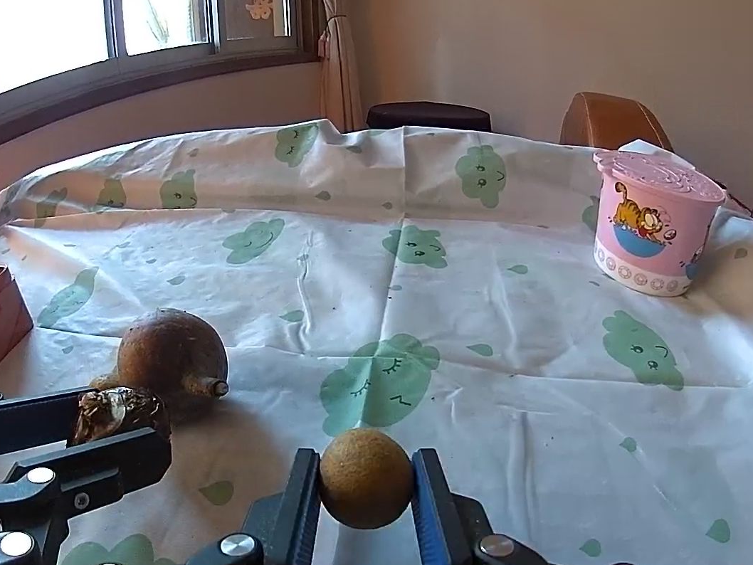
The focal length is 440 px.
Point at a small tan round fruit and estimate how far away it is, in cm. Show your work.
Location: (366, 472)
Opposite edges: (366, 428), (366, 529)
Span in pixels = 529 - 428 = 101 px
Physical span: about 2.6 cm
Distance = focal length * physical span / span in pixels = 440 * 2.6 / 101 = 11.3 cm
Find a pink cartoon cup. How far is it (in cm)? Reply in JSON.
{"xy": [659, 206], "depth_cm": 22.0}
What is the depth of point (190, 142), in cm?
39.4
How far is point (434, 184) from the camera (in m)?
0.344
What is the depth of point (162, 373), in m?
0.153
